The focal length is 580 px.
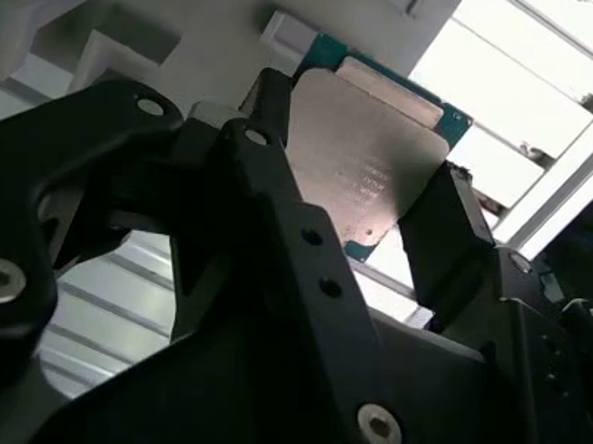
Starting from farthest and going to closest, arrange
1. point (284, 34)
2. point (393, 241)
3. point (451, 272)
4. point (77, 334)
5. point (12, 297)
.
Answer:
1. point (77, 334)
2. point (393, 241)
3. point (284, 34)
4. point (451, 272)
5. point (12, 297)

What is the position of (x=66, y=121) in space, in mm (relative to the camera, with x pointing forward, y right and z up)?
(91, -36, 16)

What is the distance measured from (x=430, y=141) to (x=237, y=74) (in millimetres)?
177

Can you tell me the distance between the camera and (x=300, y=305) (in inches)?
2.85

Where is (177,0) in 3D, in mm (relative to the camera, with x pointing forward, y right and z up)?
(277, -58, 108)

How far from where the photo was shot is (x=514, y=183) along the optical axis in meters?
0.330

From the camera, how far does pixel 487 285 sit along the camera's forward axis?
0.113m

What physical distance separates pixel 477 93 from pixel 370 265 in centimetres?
12.7

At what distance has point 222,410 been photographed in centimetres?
6.7

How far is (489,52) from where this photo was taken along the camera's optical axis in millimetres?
288

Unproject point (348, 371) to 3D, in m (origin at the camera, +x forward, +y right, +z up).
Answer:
(0.066, 0.006, -0.017)

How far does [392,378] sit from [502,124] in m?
0.271

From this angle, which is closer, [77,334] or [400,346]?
[400,346]

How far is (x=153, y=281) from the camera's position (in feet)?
1.269

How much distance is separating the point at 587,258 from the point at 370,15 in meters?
1.225

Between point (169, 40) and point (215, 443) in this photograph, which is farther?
point (169, 40)

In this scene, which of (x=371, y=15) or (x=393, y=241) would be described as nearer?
(x=371, y=15)

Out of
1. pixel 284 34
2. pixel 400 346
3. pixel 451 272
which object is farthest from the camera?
pixel 284 34

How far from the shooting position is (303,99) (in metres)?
0.135

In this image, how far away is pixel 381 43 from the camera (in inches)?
11.08

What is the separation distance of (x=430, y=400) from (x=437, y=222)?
0.067 meters

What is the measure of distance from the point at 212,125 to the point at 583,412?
8.2cm

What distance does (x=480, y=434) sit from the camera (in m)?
0.078
